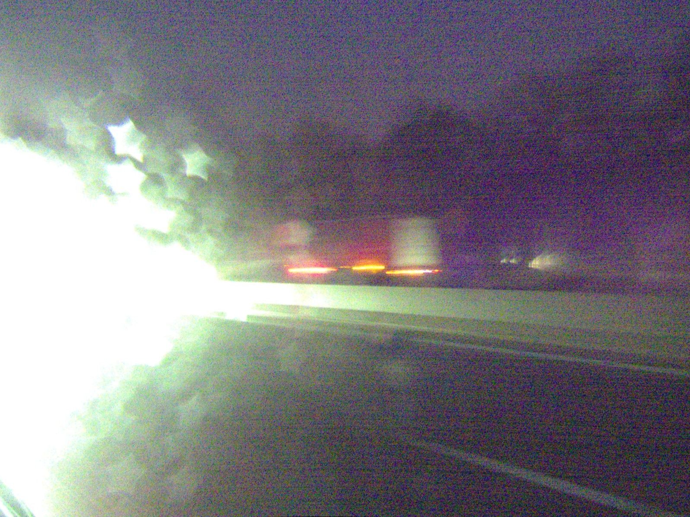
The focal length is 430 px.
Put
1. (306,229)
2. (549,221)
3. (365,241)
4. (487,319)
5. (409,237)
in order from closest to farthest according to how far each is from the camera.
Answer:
(487,319), (409,237), (365,241), (306,229), (549,221)

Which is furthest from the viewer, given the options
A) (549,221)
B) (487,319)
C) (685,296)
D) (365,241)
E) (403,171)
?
(403,171)

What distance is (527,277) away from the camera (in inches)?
339

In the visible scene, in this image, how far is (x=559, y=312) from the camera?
7821 mm

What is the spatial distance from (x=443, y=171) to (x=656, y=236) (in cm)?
2009

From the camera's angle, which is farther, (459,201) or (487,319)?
(459,201)

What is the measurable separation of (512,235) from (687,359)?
103 feet

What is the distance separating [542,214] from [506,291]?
3579cm

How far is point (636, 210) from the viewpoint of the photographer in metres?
36.0

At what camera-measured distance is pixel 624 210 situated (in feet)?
119

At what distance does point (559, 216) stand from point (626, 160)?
12.8 metres

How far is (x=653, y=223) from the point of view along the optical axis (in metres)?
32.1

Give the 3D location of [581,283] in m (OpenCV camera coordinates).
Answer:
(4.28, 0.44, 8.01)

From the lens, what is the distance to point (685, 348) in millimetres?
6587

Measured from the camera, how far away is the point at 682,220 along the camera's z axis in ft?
99.0

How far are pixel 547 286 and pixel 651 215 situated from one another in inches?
1277

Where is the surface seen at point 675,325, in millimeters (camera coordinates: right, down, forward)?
(5017, 986, 6797)

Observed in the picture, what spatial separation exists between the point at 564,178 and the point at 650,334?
44.4 metres

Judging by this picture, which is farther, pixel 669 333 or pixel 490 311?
pixel 490 311

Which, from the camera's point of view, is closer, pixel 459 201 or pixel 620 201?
pixel 620 201

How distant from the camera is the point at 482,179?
51.9 metres

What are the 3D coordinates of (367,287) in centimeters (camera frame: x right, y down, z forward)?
(54, 69, 1060)

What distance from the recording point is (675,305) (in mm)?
6816
